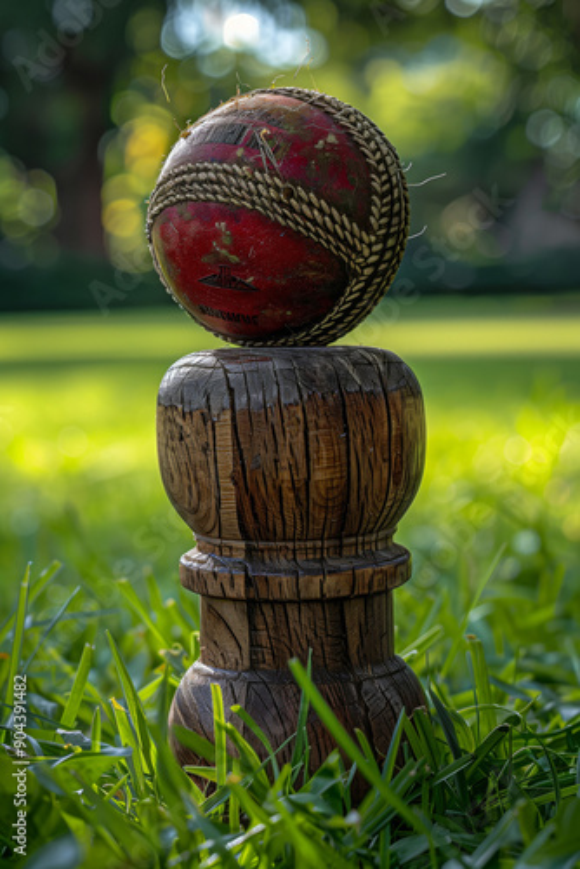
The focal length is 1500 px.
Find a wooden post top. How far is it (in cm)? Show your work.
Location: (290, 451)
Edges: (158, 444), (422, 457)
Apparent size = √((422 − 158)² + (457 − 444)²) = 264 px
Real size ≈ 7.2 cm
Depth = focal length × real size ÷ apparent size = 1500 × 7.2 ÷ 264 = 40.9 cm
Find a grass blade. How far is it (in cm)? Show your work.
Location: (77, 689)
Edges: (66, 729), (91, 645)
Apparent size = √((91 − 66)² + (729 − 645)²) = 88 px
Real size ≈ 2.4 cm
Depth = focal length × real size ÷ apparent size = 1500 × 2.4 ÷ 88 = 40.9 cm
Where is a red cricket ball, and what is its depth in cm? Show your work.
Location: (280, 219)
Edges: (186, 310), (370, 122)
Apparent size = √((370 − 186)² + (310 − 122)²) = 263 px
Real size ≈ 7.2 cm
Depth = focal length × real size ÷ apparent size = 1500 × 7.2 ÷ 263 = 41.1 cm
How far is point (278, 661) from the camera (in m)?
0.415
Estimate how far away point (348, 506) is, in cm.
40.8
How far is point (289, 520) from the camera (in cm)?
40.6
